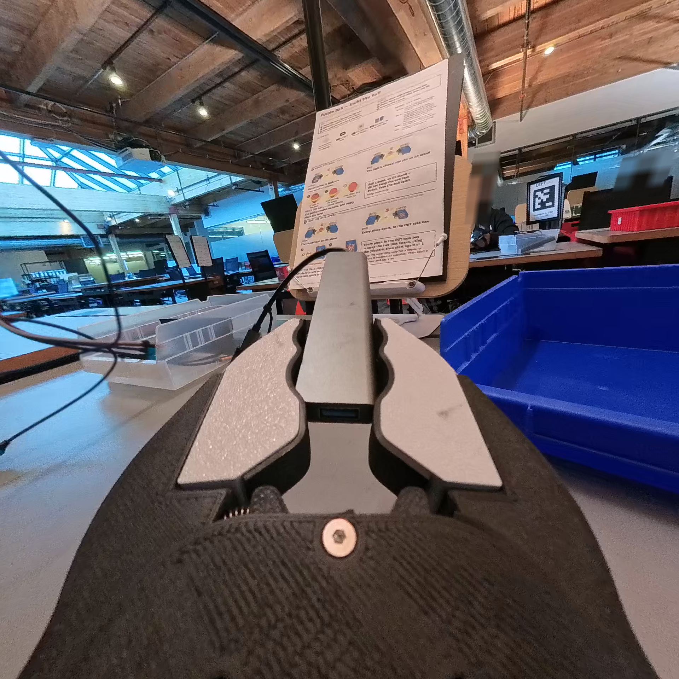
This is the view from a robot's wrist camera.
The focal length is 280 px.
Q1. dist the hub located at x=340, y=330 to the spot at pixel x=267, y=388? A rough figure will do.
A1. 0.04 metres

Q2. Is the hub located at x=340, y=330 out past 0.2 metres from the camera? Answer yes or no.
A2. no

Q3. The blue bin located at x=573, y=352 is how far from the camera? A rough figure will do.
A3. 0.37 metres

Q4. What's the distance from my viewpoint to the spot at pixel x=186, y=282? A rough figure will do.
A4. 3.28 metres

Q5. How far is the spot at pixel x=47, y=107 from where the picture was taken? A rough figure will do.
A5. 3.99 metres

Q6. Camera distance of the spot at pixel x=395, y=469? A rough figure will do.
A6. 0.07 metres

